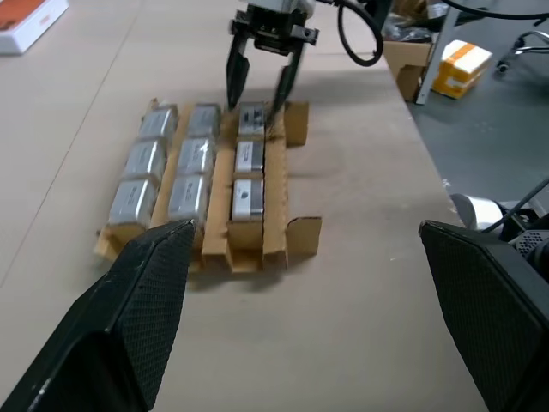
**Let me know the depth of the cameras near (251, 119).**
31.3cm

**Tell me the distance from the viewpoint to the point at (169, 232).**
8.5cm

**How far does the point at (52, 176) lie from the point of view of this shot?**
33.9cm

